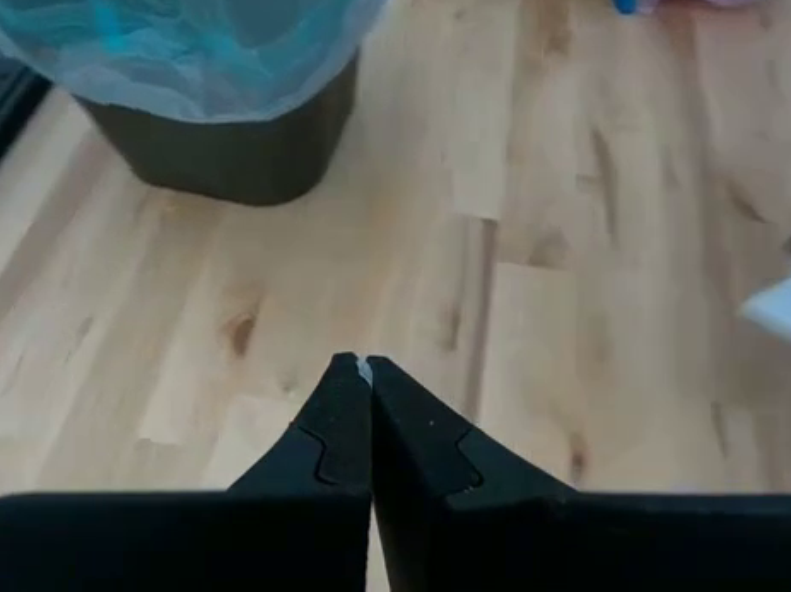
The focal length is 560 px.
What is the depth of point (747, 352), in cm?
30.0
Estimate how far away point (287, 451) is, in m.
0.068
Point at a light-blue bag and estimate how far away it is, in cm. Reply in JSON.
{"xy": [190, 48], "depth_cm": 24.0}
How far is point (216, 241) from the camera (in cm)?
36.2
